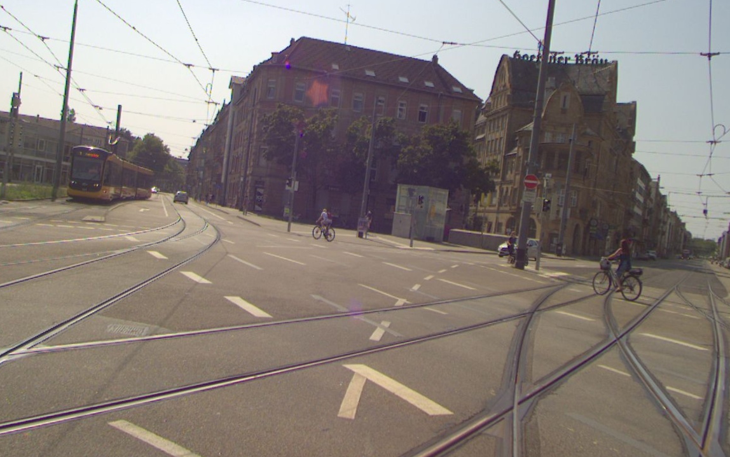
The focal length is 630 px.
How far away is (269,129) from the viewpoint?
5815 centimetres

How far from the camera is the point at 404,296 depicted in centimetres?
1246

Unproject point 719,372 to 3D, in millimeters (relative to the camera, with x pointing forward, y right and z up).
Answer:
(9269, 4918, -1928)

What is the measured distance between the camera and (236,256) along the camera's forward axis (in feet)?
53.2

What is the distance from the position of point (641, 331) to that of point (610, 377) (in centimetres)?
529

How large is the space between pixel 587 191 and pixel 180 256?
73659mm

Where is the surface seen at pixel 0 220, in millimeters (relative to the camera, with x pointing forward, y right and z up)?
(17416, -10586, 214)

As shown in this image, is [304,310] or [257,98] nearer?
[304,310]

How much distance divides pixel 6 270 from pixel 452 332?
6.74 m

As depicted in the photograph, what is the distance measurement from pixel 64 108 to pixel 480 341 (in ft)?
140

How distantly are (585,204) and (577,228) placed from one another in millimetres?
3431

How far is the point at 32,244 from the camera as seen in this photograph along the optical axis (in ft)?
42.3

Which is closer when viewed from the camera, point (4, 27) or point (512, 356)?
point (512, 356)

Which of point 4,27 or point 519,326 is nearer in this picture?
point 519,326

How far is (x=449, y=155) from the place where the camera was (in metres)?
65.0

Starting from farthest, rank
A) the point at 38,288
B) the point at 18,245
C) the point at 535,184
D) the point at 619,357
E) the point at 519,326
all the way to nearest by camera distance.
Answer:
the point at 535,184
the point at 18,245
the point at 519,326
the point at 619,357
the point at 38,288

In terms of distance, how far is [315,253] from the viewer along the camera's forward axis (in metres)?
20.2

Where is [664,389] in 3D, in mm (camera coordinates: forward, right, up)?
(7345, 3312, -1717)

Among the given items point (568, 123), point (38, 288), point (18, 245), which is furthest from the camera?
point (568, 123)

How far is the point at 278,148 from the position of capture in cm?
5676

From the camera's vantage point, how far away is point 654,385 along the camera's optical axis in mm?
7586

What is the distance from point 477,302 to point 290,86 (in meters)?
55.8

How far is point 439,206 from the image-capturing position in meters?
51.6
